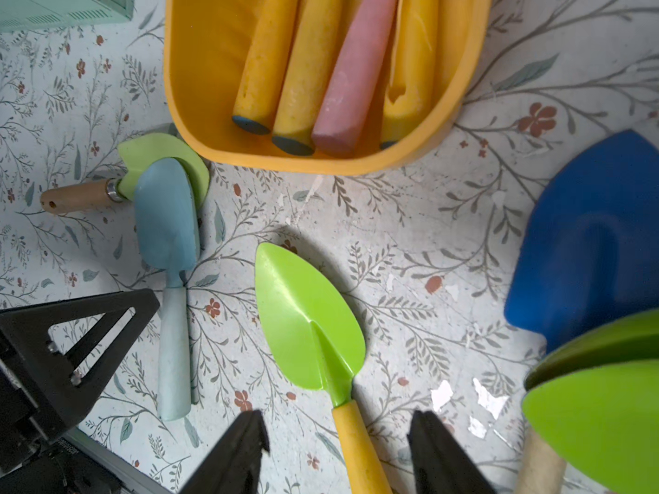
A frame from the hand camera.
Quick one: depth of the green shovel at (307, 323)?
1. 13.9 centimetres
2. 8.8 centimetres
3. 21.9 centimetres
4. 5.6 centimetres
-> 3.
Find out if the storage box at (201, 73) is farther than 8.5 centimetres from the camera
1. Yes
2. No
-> 1.
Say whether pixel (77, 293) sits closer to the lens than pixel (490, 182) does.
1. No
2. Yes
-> 1.
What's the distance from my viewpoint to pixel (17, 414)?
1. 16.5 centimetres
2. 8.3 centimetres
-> 1.
